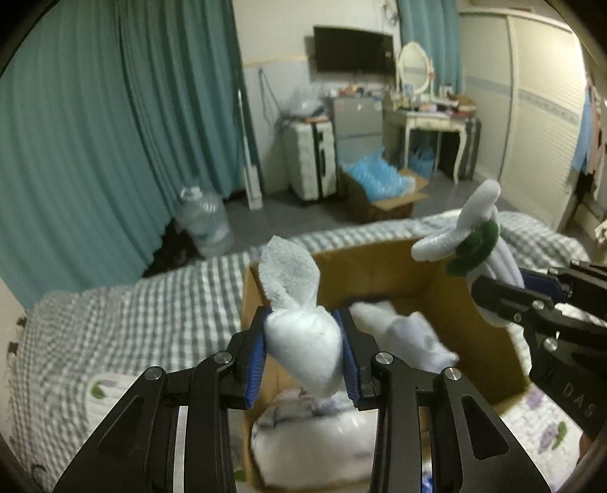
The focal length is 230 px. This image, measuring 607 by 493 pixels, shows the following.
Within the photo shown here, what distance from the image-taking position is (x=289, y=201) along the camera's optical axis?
1.881 m

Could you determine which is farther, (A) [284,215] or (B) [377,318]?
(A) [284,215]

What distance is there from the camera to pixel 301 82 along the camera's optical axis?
4.828 feet

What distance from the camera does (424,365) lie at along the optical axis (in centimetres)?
16.8

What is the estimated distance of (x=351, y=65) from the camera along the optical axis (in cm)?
139.5

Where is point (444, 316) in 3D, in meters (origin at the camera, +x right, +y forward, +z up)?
(0.169, 0.233, -0.072)

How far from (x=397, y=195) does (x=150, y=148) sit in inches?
73.51

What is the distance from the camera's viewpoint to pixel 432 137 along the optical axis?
1.867 m

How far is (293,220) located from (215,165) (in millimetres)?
831

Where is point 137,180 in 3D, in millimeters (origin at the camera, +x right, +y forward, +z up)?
(-1167, 1316, 535)

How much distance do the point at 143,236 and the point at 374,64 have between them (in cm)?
223.9

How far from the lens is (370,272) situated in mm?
234

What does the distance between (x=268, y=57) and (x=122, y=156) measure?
1274mm

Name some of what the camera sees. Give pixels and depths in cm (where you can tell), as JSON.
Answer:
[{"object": "open cardboard box", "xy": [383, 262], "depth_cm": 22.7}, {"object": "white suitcase", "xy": [311, 163], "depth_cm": 153.4}, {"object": "white tied cloth pouch", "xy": [304, 341], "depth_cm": 8.8}, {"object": "white floral quilt", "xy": [539, 421]}]

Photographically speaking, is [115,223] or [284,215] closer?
[115,223]

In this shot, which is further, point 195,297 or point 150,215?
point 150,215

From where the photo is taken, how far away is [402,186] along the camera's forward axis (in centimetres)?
133.7

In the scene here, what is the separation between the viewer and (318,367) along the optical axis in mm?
84
